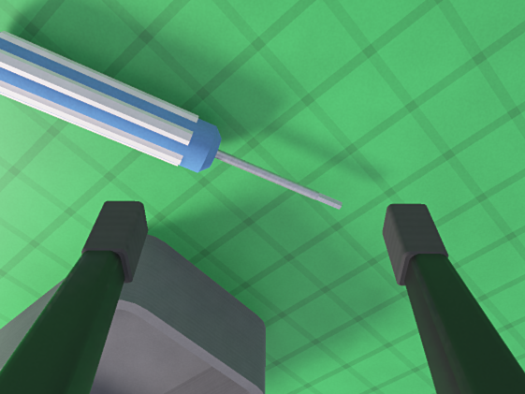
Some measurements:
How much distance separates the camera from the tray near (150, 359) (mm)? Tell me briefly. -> Approximately 244 millimetres.
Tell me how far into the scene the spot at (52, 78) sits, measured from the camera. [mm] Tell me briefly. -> Roughly 147 millimetres from the viewpoint.
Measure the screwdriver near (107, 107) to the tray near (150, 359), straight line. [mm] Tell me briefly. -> ~143 millimetres
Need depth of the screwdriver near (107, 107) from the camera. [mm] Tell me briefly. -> Roughly 151 millimetres from the viewpoint.
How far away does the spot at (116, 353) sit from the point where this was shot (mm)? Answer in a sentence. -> The depth is 242 millimetres.
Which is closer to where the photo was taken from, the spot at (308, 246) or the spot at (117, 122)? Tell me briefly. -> The spot at (117, 122), by the look of it.
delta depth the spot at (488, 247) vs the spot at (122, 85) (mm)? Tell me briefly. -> About 48 millimetres further away.
